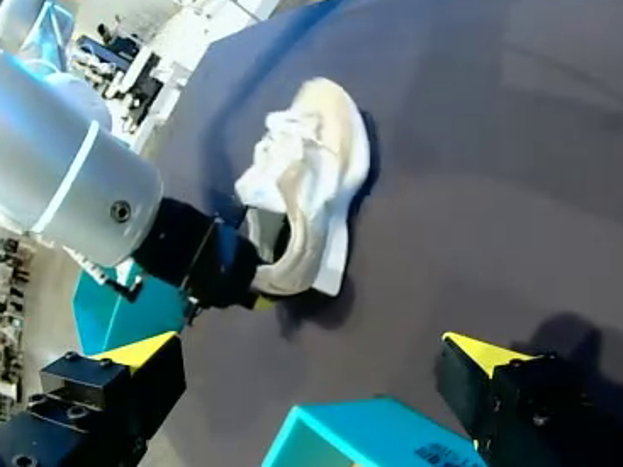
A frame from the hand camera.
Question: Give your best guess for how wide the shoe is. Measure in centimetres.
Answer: 13.2 cm.

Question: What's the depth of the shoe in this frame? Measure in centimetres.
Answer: 39.9 cm.

